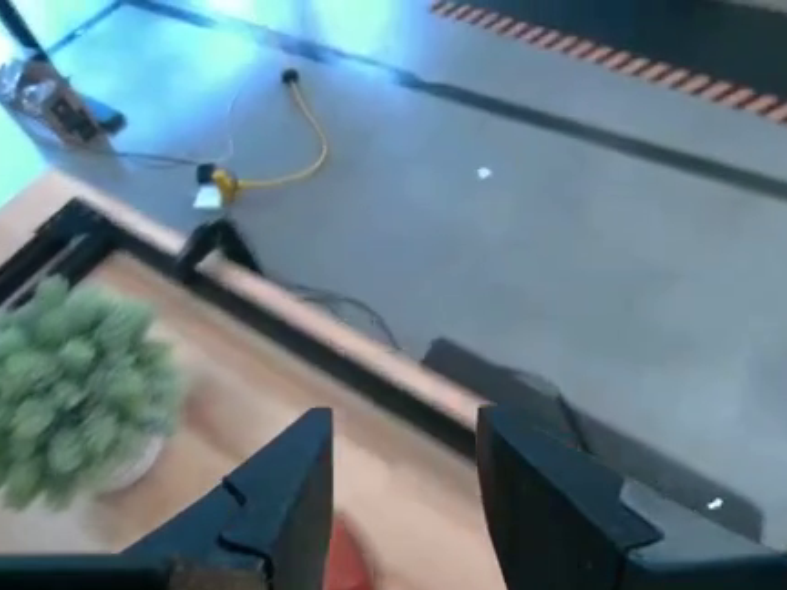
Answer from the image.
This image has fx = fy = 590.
From the tips of the fingers, how far forward along the approach axis is the spiky green potted plant?
That'd be 8.8 inches.
The spiky green potted plant, relative to the gripper: left side or right side?
From what I can see, left.
